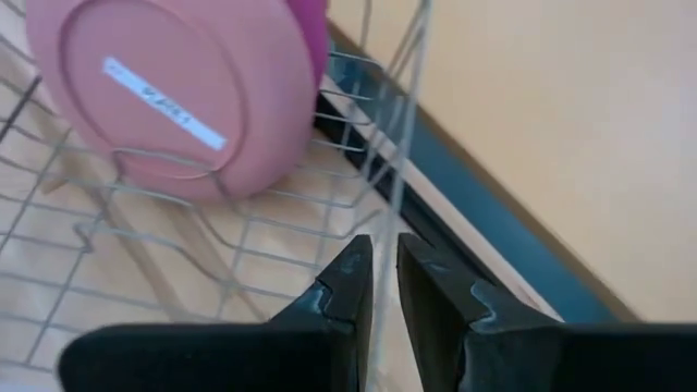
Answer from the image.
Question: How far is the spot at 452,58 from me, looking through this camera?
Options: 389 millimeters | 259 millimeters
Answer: 389 millimeters

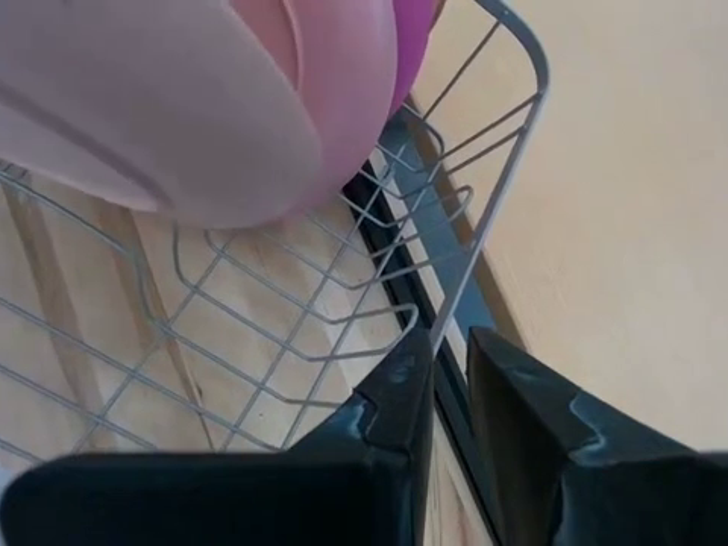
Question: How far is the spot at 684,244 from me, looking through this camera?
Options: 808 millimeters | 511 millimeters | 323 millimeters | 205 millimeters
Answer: 511 millimeters

